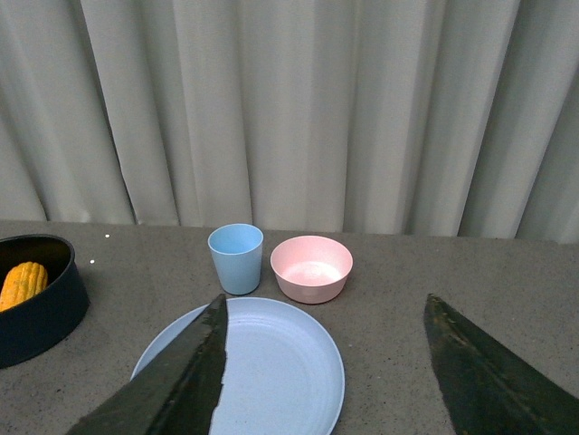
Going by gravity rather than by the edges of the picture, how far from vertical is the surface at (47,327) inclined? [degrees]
5 degrees
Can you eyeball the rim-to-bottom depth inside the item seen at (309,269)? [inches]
1.6 in
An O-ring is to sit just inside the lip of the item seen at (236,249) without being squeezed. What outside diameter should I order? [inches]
2.9 in
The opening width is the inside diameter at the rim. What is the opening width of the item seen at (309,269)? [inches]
4.5 in
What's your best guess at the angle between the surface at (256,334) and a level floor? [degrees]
2 degrees
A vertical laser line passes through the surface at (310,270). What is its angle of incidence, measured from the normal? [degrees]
6 degrees
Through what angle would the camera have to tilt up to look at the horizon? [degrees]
30 degrees
